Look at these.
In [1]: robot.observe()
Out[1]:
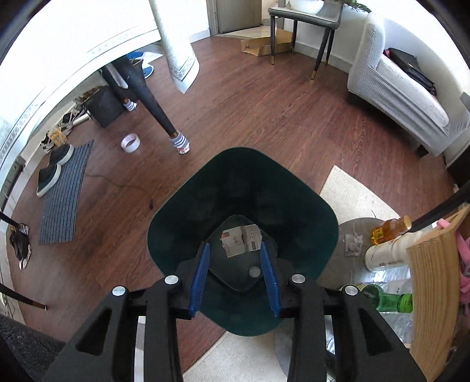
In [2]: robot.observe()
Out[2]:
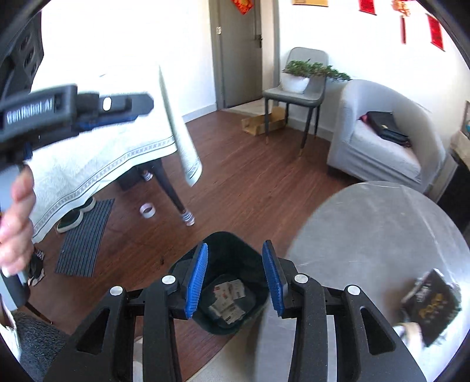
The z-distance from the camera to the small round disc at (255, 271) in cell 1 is 17.4 inches.
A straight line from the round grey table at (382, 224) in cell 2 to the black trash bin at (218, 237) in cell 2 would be 15.1 inches long.
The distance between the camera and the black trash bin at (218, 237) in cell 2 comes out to 18.5 inches.
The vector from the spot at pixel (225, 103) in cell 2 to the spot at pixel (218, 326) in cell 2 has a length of 92.8 inches.
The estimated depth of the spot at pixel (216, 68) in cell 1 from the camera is 37.4 inches.
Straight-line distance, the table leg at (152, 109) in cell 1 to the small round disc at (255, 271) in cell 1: 21.0 inches.
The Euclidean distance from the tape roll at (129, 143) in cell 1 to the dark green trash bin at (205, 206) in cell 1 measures 22.3 inches.
